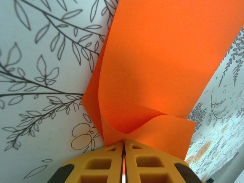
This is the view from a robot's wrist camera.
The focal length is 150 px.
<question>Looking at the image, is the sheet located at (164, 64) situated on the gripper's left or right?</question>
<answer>right</answer>
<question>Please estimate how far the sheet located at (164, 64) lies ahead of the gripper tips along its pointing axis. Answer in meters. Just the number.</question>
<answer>0.009</answer>
